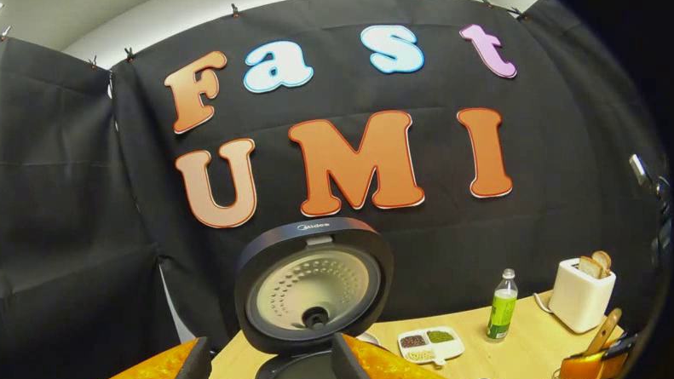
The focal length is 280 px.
Estimate depth: the surface at (463,106).
A: 16.9 centimeters
B: 75.3 centimeters
C: 35.7 centimeters
B
Estimate depth: the surface at (273,239).
A: 14.5 centimeters
B: 30.9 centimeters
B
Estimate depth: the surface at (157,157).
A: 23.8 centimeters
B: 12.2 centimeters
C: 46.4 centimeters
D: 90.4 centimeters
D
Estimate depth: the surface at (307,329).
A: 27.1 centimeters
B: 38.6 centimeters
C: 13.4 centimeters
D: 19.0 centimeters
B
Estimate depth: the surface at (131,310).
A: 67.3 centimeters
B: 36.5 centimeters
A
Estimate depth: the surface at (325,186).
A: 41.5 centimeters
B: 79.9 centimeters
B
Checking: how far is the surface at (354,281) from my camera right now?
A: 37.9 centimeters
B: 79.0 centimeters
C: 18.2 centimeters
A
Can you estimate how far the surface at (131,310) is from the surface at (273,239)?
A: 140.0 centimeters
B: 84.6 centimeters
B
